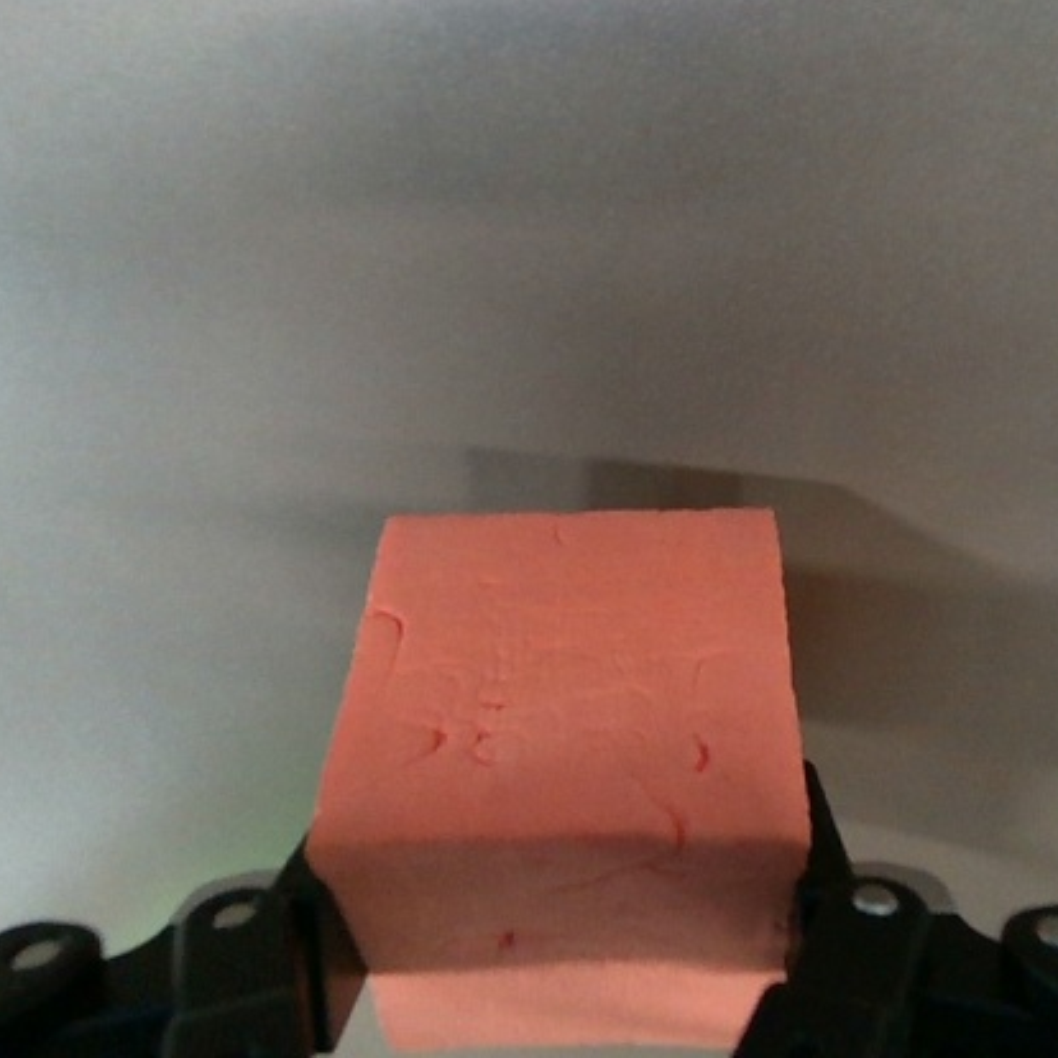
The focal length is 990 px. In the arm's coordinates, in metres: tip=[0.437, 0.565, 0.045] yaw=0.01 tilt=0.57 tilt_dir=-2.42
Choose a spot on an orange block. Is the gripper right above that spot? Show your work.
Orange block: pixel (571, 701)
Spot straight below the gripper: (582, 808)
Offset right in the image ≈ 0.003 m
Offset up in the image ≈ 0.030 m
Image right, in the arm's axes = (cos(yaw), sin(yaw)) = (cos(0.01), sin(0.01)) = (1.000, 0.010)
Image up, in the arm's axes = (-sin(yaw), cos(yaw)) = (-0.010, 1.000)
Move = offset right × image right + offset up × image up = 0.003 × (1.000, 0.010) + 0.030 × (-0.010, 1.000) = (0.003, 0.030) m
Target = tip + move = (0.437, 0.565) + (0.003, 0.030) = (0.440, 0.595) m
Distance to move = √(0.003² + 0.030²) = 0.030 m
Lined up (within 0.02 m)? 0.030 ≥ 0.02, so no
